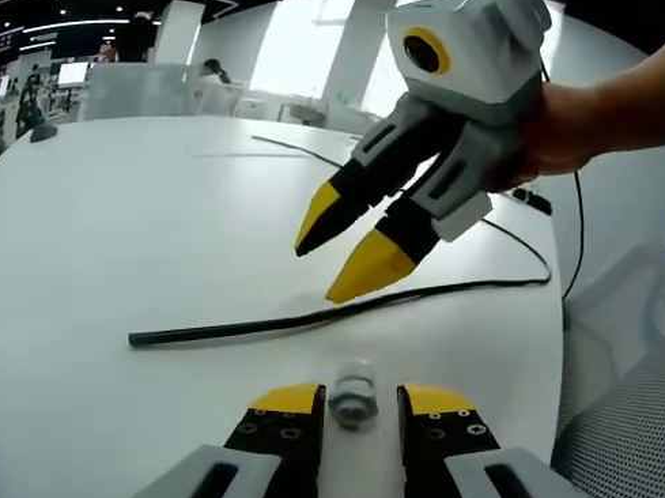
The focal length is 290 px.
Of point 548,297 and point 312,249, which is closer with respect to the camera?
point 312,249

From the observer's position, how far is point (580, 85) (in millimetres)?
1420

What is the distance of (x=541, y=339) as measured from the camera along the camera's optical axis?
219mm

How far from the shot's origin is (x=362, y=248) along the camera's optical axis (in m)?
0.154

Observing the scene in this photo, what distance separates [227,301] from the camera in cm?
17.6

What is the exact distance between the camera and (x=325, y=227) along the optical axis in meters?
0.188

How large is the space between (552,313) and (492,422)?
0.225 metres

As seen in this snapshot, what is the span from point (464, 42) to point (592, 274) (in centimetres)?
262.2

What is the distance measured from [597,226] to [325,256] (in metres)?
2.508

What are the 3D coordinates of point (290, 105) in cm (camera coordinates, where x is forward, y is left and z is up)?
(314.2, 53.6, 171.9)

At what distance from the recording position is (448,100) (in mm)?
135

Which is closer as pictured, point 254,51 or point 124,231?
point 124,231

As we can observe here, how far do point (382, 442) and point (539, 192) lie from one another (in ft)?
8.293

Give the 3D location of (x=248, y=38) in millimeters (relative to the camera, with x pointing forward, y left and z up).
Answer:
(4167, 1675, 3901)

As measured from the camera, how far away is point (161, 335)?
0.131 m

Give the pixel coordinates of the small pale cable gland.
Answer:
(352, 396)

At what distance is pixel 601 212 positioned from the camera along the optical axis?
5.040 ft
